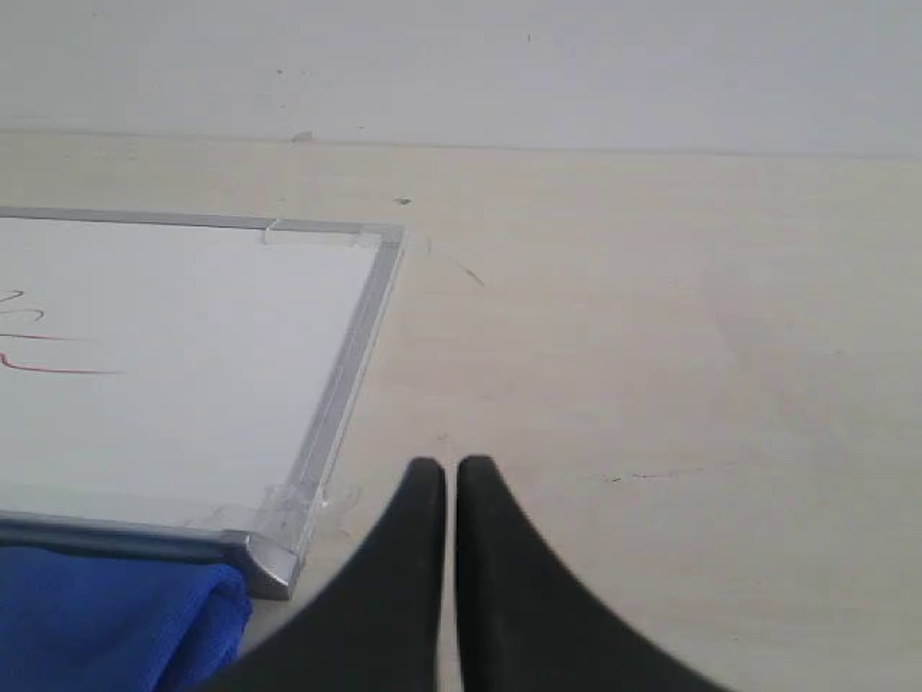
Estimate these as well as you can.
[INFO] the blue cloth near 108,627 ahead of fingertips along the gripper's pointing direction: 9.4 cm.
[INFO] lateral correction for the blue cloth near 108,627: Left.
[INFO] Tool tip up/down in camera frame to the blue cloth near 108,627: Down.
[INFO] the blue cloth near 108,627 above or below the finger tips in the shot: Below.
